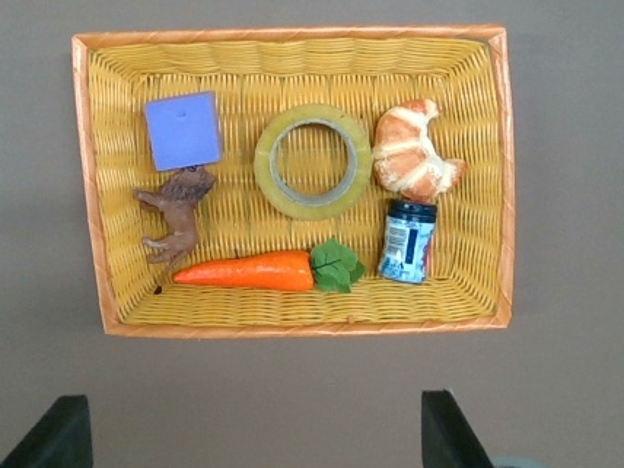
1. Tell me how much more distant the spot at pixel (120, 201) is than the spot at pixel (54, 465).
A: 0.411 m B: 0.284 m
A
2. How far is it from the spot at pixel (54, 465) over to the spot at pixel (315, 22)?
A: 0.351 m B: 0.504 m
B
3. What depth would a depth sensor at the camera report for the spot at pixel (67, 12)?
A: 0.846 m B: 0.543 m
B
